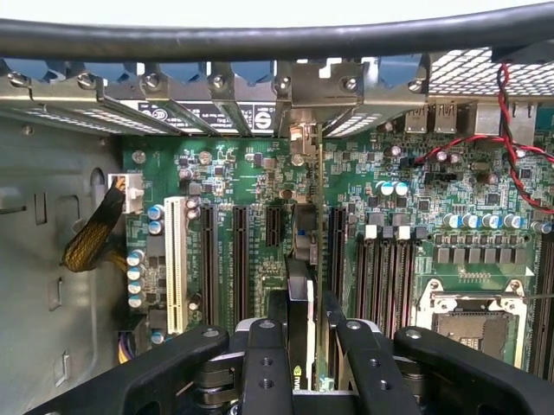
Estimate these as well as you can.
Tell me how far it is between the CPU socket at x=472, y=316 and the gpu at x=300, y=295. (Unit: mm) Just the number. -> 154
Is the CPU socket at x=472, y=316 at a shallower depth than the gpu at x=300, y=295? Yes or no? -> No.
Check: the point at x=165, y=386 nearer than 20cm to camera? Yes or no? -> Yes.
